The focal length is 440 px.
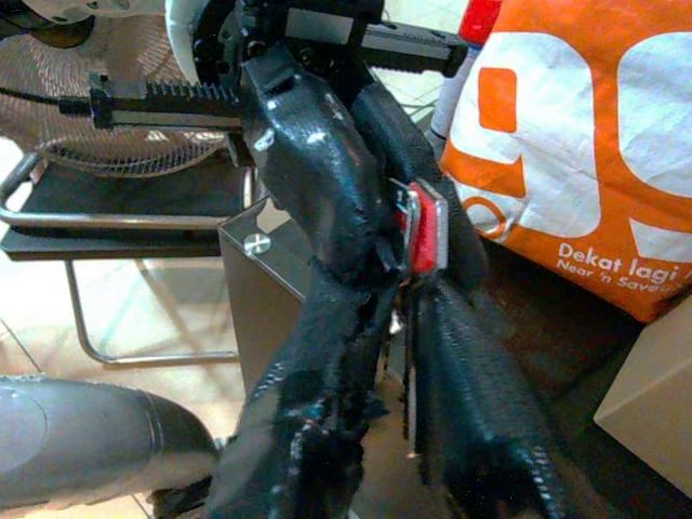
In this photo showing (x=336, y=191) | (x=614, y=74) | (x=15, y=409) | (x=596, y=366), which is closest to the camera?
(x=336, y=191)

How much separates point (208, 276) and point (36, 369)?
420mm

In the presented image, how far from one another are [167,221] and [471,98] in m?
0.486

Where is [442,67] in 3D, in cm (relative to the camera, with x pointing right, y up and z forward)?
(3.4, 6.7, 15.3)

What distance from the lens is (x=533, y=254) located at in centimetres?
46.5

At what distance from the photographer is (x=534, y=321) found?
0.448 metres

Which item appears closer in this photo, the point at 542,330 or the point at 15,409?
the point at 15,409

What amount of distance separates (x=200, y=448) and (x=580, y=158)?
482 millimetres

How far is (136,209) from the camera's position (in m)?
0.733

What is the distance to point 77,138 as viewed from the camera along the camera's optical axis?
680 mm

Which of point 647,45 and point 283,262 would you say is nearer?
point 647,45

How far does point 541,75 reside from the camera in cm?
38.7

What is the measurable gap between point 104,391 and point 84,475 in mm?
64

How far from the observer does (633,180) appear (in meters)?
0.362

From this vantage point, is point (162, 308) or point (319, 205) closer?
point (319, 205)

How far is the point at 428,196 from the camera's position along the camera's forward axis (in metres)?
0.082

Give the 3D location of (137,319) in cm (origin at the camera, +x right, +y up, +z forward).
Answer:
(-51.0, -15.7, 104.5)

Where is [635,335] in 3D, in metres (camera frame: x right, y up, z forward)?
(0.301, -0.084, 0.450)

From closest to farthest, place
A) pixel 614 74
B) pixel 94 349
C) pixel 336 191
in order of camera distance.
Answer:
pixel 336 191, pixel 614 74, pixel 94 349

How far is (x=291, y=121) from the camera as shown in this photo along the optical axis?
91 mm

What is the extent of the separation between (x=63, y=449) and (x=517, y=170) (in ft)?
1.485

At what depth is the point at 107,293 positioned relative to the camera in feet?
3.603

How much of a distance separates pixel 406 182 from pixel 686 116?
13.54 inches
